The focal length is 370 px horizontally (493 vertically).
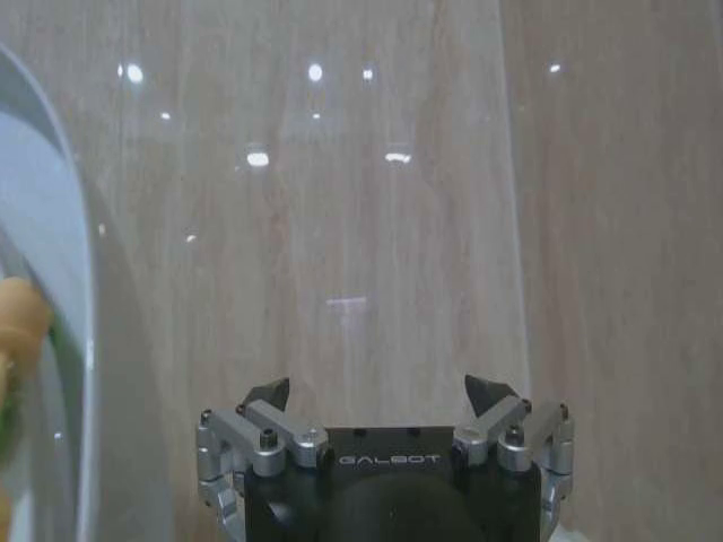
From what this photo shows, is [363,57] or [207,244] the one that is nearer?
[207,244]

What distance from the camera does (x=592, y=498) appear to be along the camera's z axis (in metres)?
0.32

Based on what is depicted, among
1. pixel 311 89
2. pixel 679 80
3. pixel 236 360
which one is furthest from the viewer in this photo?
pixel 311 89

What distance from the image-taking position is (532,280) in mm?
411

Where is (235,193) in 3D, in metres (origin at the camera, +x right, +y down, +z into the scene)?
(-0.145, -0.070, 0.415)

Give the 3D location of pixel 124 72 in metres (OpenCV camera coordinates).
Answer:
(-0.274, -0.176, 0.419)

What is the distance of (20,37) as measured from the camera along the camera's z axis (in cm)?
41.7

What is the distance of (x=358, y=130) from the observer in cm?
43.5

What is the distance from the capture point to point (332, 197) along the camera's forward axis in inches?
16.70

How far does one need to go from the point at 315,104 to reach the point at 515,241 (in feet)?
0.88

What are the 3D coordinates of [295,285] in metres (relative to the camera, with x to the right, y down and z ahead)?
(-0.076, 0.007, 0.412)

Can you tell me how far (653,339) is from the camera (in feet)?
0.85

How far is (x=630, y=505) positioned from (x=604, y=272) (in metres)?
0.14

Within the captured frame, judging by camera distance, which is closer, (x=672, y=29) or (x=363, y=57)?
(x=672, y=29)

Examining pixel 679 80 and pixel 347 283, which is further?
pixel 347 283

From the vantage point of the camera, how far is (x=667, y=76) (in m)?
0.25

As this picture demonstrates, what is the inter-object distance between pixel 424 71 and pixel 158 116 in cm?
31.5

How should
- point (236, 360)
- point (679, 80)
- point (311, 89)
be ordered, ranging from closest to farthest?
point (679, 80) → point (236, 360) → point (311, 89)

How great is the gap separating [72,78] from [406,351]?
17.47 inches

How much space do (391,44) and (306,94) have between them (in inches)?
4.58

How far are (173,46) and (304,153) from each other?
7.10 inches

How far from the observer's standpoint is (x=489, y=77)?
0.46 m

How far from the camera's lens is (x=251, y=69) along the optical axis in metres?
0.43
